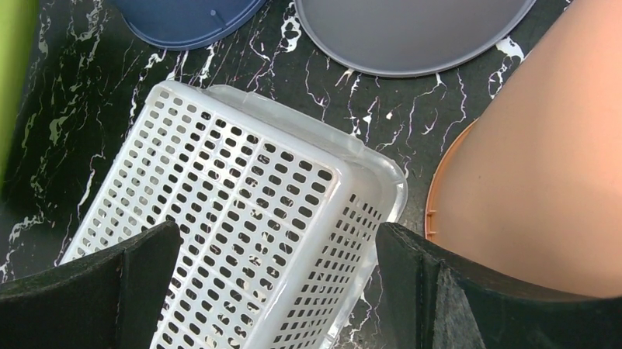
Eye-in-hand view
Does the blue container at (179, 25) lie closer than 80 cm to the tips of the claw?
yep
